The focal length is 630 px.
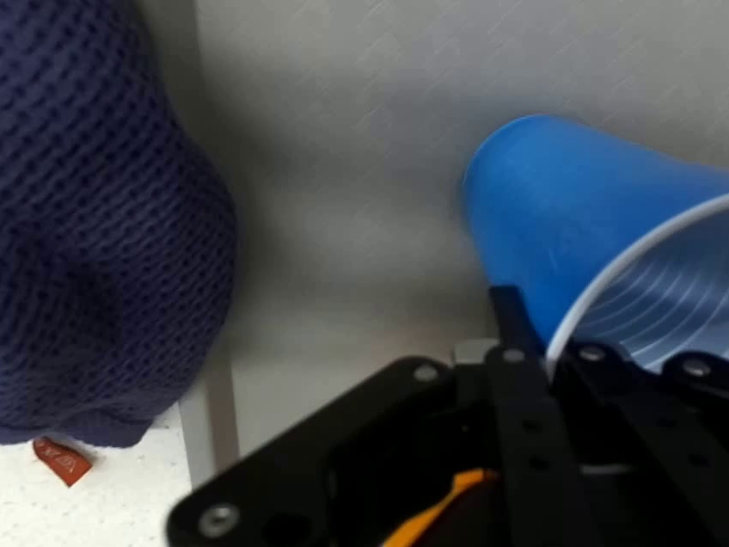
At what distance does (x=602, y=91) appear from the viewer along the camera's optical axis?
0.743ft

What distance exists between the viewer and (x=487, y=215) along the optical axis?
20.3 centimetres

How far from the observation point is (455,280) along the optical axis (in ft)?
0.863

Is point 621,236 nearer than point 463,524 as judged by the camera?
No

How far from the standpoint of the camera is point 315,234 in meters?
0.246

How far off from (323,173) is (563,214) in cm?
10.5

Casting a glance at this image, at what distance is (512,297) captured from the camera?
15.6 centimetres

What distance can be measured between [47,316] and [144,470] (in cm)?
16.2

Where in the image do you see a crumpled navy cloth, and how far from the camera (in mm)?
[36,200], 154 mm

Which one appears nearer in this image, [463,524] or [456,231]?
[463,524]

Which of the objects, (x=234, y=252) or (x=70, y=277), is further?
(x=234, y=252)

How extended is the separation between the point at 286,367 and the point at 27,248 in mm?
136

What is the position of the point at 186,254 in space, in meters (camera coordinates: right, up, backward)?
(-0.053, 0.006, -0.190)

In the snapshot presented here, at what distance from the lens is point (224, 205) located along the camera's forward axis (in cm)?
20.0

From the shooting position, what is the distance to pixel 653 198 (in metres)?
0.132

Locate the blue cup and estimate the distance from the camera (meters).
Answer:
(569, 192), 0.158 meters

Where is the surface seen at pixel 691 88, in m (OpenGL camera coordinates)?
(0.124, 0.070, -0.229)

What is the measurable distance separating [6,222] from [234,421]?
0.159 m

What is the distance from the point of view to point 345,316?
10.50 inches

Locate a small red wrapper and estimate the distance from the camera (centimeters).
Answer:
(61, 460), 28.5 centimeters

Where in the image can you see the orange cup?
(408, 537)
